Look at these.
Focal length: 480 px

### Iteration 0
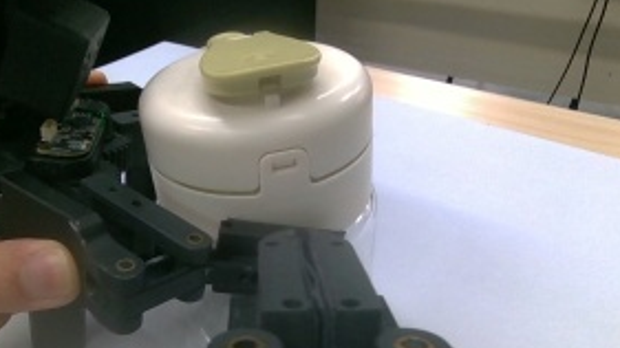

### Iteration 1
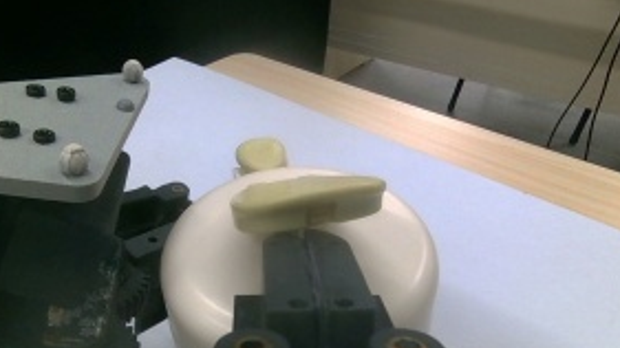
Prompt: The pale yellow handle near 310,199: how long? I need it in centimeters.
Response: My estimate is 3.3 centimetres.

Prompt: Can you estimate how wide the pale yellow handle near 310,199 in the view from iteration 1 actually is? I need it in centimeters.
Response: Around 1.0 centimetres, I'd say.

